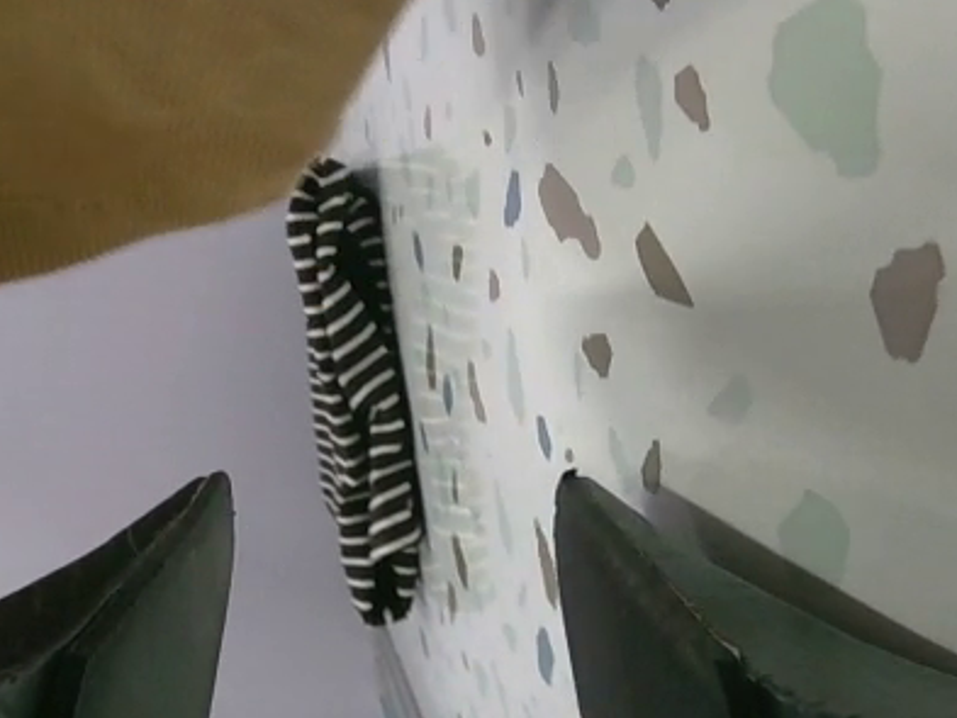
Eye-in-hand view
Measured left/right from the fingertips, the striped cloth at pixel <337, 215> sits 0.026 m to the left.
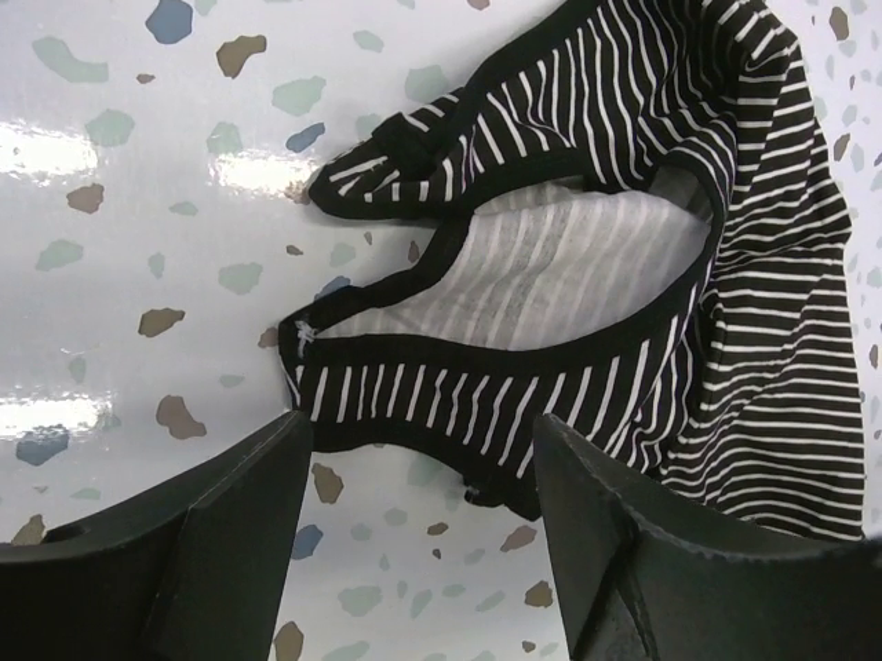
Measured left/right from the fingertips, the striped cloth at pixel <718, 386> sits 0.136 m to the right.
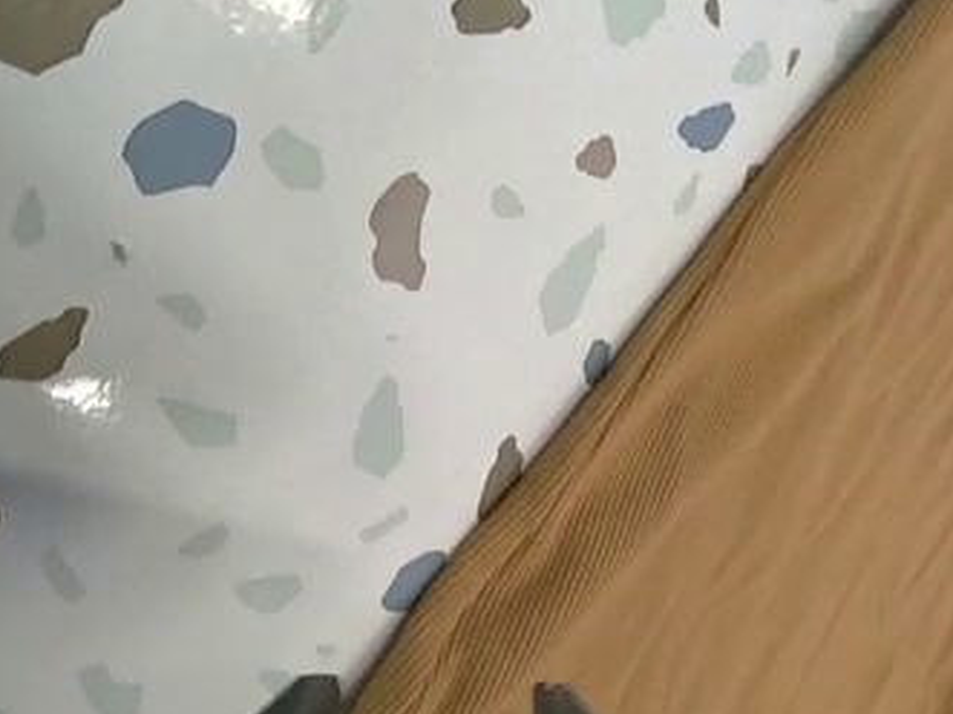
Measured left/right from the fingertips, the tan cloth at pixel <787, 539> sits 0.090 m to the right.
